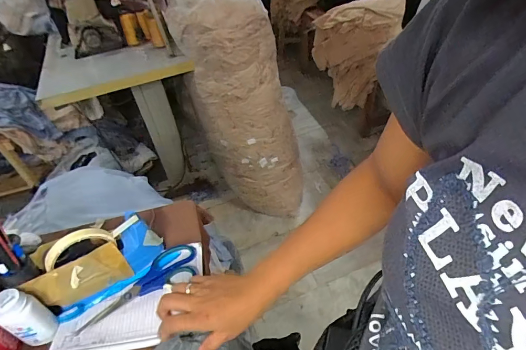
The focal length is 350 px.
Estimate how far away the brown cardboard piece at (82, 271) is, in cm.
48.9
